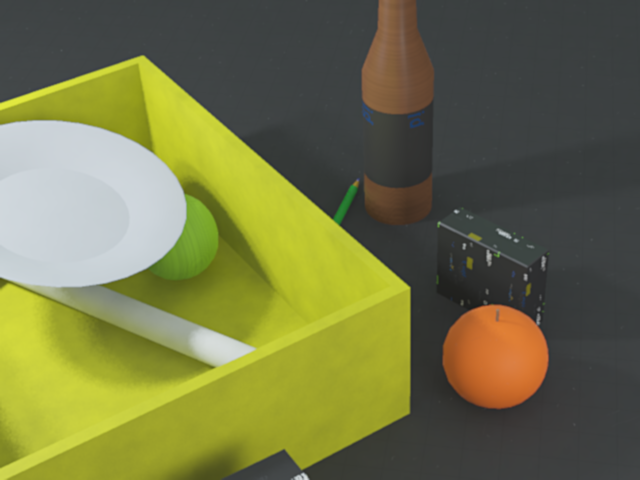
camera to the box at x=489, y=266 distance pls 93.7cm.
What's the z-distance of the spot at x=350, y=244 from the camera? 86.1cm.
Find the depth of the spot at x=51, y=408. 91.0cm.
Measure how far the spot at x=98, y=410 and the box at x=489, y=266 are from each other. 31.5cm.
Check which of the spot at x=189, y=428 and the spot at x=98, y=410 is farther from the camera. The spot at x=98, y=410.
